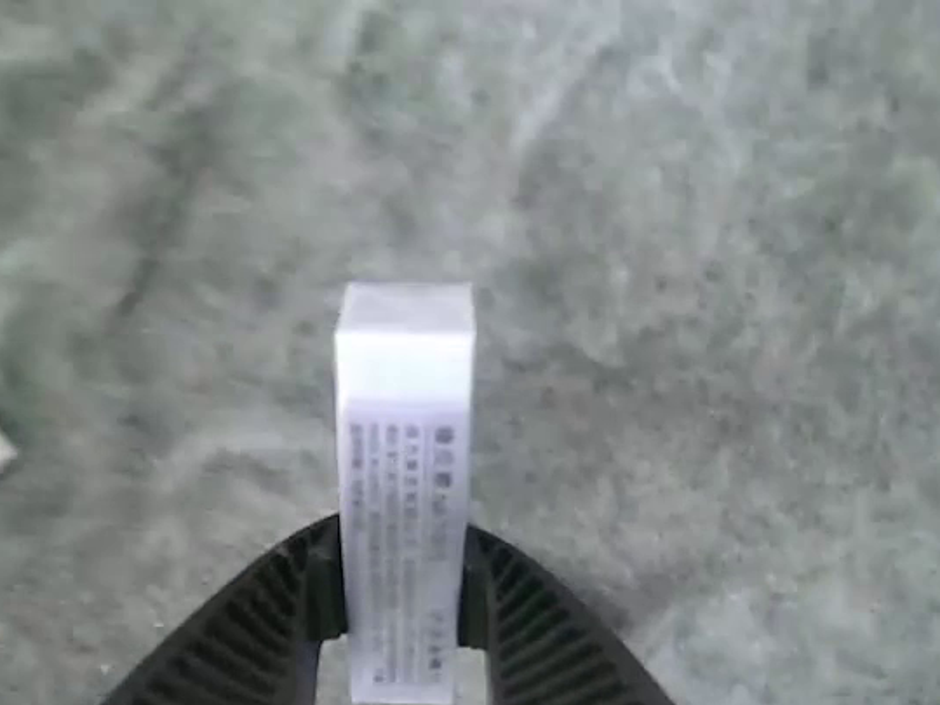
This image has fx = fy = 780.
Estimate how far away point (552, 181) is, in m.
0.141
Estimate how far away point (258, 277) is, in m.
0.148
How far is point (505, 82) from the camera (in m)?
0.138
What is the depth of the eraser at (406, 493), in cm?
11.5
